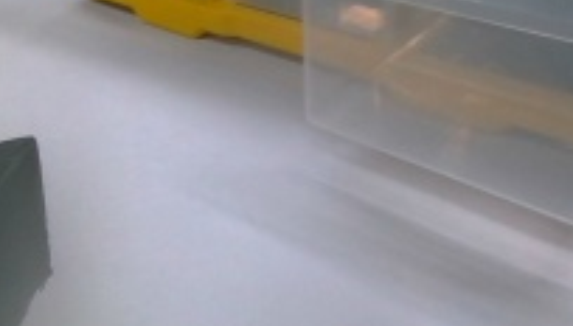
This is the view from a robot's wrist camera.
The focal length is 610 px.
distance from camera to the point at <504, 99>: 19.0 cm
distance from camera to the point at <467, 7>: 16.9 cm
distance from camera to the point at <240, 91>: 31.9 cm
